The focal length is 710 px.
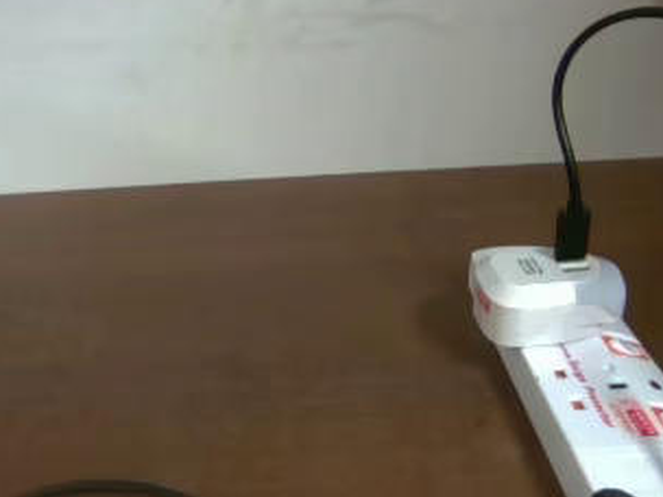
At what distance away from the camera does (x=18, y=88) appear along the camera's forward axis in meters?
0.565

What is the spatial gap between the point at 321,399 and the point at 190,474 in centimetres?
8.1

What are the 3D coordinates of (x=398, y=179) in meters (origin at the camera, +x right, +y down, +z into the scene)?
(0.056, -0.059, 0.626)

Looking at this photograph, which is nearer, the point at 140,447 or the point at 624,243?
the point at 140,447

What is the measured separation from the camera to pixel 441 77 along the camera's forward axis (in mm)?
607

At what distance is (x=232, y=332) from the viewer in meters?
0.424

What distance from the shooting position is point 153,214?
0.568 m

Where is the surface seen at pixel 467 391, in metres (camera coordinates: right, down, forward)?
(0.070, 0.074, 0.377)

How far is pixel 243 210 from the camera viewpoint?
1.886 feet

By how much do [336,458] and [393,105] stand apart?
0.360 meters

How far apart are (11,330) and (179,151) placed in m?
0.241

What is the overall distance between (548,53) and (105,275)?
1.313 feet

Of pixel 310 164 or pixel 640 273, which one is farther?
pixel 310 164

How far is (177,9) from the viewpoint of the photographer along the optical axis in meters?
0.553

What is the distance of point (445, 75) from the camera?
0.607m

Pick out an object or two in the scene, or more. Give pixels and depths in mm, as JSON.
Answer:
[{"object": "pale wall", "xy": [101, 22], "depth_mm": 549}]

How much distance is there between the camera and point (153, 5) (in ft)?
1.799

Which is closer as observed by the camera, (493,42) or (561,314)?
(561,314)
